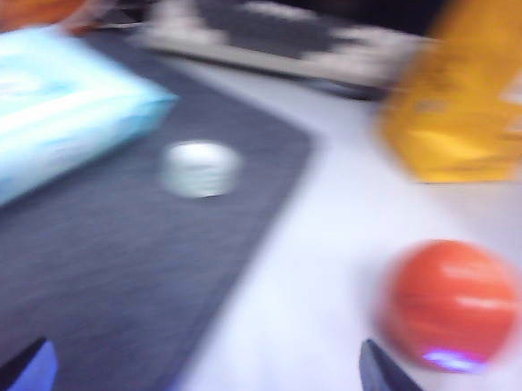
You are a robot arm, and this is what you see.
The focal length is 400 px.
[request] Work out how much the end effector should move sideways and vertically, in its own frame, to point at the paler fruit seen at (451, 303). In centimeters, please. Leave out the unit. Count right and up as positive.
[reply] 11.7, -8.0
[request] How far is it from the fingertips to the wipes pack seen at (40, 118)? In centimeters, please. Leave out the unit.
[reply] 19.6
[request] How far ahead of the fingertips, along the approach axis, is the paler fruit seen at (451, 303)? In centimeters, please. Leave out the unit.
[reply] 9.3
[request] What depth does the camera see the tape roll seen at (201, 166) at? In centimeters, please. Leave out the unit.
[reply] 28.1
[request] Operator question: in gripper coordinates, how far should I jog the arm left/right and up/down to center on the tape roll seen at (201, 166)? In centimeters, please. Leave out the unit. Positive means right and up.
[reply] -2.2, -4.7
